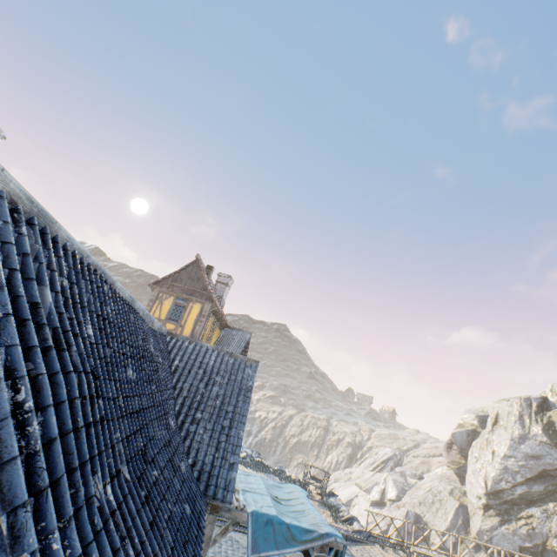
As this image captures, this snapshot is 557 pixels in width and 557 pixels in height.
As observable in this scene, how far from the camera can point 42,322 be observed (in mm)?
1996

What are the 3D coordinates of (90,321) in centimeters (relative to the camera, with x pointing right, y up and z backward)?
(-196, -45, -289)

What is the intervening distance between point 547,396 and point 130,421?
41.3m

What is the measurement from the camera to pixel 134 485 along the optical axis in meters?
2.77

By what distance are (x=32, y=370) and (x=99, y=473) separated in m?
0.97

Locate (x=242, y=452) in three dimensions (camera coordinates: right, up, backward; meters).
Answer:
(-3.16, -15.19, -24.36)

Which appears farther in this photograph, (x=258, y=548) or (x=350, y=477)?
(x=350, y=477)

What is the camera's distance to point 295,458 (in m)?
55.9

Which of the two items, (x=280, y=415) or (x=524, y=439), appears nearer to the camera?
(x=524, y=439)

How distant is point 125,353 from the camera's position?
13.1ft

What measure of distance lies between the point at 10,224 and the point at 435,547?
79.6ft

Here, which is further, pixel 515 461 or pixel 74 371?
pixel 515 461

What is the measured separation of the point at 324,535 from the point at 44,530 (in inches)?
288

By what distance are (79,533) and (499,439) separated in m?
39.9

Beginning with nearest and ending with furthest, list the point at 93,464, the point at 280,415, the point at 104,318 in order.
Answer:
the point at 93,464 → the point at 104,318 → the point at 280,415

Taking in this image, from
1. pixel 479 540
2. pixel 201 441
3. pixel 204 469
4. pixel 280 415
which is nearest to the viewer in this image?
pixel 204 469

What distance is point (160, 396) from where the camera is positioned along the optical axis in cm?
540

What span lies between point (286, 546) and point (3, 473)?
741 cm

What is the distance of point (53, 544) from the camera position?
140 cm

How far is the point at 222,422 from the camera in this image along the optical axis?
700cm

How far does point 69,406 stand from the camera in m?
2.02

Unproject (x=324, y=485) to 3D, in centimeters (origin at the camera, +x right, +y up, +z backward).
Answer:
(331, -1499, -2020)

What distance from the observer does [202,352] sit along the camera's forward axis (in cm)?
863
